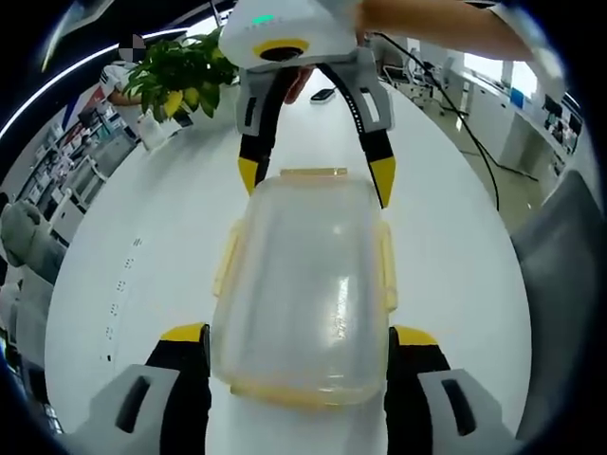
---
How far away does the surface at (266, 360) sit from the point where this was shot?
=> 112 mm.
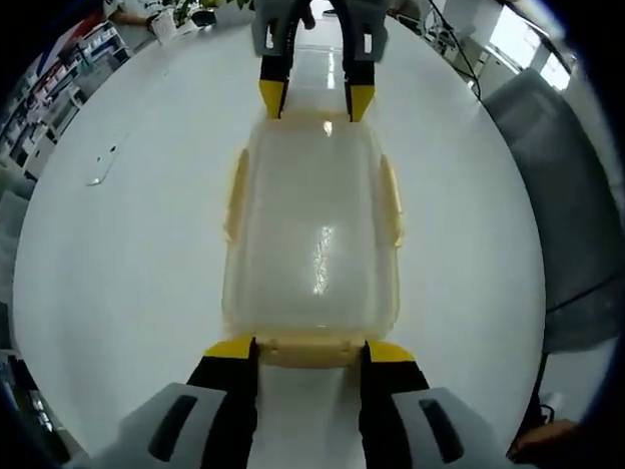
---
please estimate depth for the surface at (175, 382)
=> 99 mm.
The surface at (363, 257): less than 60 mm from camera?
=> No.
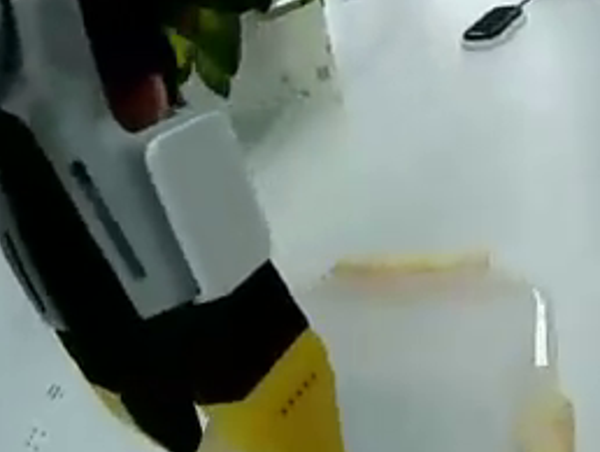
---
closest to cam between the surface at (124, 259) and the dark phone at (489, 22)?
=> The surface at (124, 259).
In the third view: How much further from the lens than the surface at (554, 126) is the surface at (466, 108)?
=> 70 mm.
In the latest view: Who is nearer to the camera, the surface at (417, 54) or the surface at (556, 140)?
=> The surface at (556, 140).
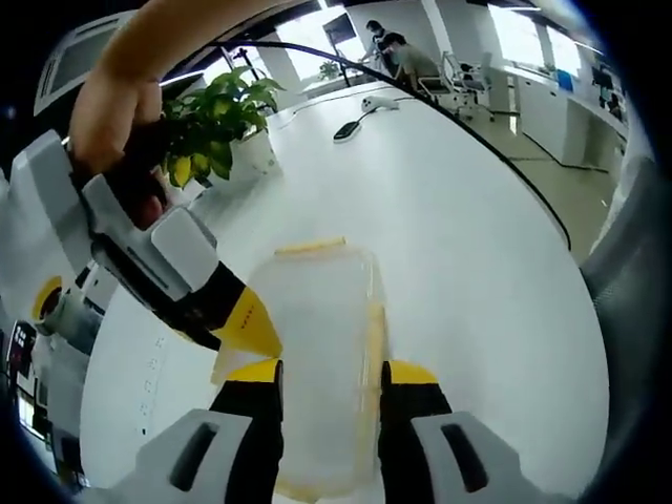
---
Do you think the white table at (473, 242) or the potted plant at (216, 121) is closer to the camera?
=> The white table.
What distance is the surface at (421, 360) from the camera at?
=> 160 mm.
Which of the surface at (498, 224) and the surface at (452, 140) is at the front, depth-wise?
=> The surface at (498, 224).
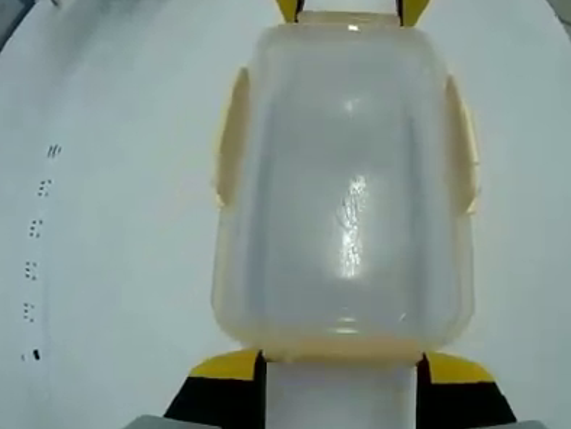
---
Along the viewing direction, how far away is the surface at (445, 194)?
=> 164 mm.
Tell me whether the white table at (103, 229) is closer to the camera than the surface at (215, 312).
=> No.
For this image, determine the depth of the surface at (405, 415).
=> 150 mm.
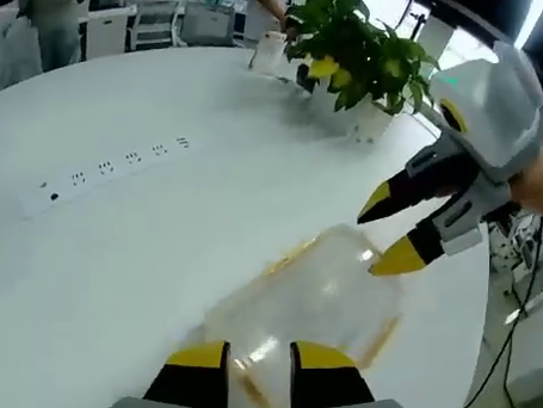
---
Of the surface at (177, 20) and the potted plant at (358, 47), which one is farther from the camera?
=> The surface at (177, 20).
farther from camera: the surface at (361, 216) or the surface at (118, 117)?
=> The surface at (118, 117).
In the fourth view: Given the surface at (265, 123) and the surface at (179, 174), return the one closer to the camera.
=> The surface at (179, 174).
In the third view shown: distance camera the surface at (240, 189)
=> 89 mm.
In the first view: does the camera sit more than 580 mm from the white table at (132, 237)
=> No.
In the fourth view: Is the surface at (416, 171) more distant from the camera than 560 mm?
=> No.
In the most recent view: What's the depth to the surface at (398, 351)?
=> 239 mm.
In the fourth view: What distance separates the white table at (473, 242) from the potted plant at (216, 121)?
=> 483 mm.
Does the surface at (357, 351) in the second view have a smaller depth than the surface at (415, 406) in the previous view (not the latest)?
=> Yes.
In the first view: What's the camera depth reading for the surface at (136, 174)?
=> 451 mm.
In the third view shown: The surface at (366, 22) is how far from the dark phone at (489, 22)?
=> 273 mm.
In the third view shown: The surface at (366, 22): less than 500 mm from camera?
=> No.
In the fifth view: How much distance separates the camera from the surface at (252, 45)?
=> 247 mm.
